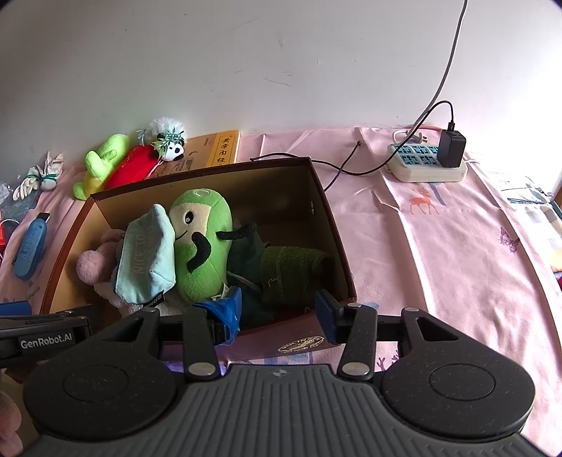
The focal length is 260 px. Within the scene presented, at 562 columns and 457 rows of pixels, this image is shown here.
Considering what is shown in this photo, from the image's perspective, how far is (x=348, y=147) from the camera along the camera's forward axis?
1.759ft

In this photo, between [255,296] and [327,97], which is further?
[327,97]

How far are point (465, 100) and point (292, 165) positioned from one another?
609 millimetres

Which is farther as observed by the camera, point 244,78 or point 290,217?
point 244,78

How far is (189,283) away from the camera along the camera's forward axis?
23.3 cm

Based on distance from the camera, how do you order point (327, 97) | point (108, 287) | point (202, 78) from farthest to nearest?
point (327, 97)
point (202, 78)
point (108, 287)

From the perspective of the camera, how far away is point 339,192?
1.442 ft

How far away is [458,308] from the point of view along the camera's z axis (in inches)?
10.65

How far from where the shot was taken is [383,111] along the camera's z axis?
1.887ft

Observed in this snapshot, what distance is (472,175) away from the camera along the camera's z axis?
45.1 cm

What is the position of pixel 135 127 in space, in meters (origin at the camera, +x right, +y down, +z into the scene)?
(-0.373, -0.257, 0.556)

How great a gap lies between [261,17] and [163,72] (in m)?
0.246

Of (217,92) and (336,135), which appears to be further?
(336,135)

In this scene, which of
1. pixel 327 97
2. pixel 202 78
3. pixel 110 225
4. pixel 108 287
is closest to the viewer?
pixel 108 287

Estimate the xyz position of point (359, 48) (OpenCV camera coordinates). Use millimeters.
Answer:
(172, -398, 459)

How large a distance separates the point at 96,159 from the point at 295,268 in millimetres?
482

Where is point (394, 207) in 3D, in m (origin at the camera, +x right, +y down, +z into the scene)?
(0.184, -0.034, 0.397)

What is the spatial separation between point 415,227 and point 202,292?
1.045 ft

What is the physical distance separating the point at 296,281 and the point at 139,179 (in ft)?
1.390

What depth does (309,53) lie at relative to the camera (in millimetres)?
472

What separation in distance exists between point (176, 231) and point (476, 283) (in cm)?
39.3

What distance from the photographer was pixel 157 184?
32.0 centimetres

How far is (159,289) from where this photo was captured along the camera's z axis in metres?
0.215
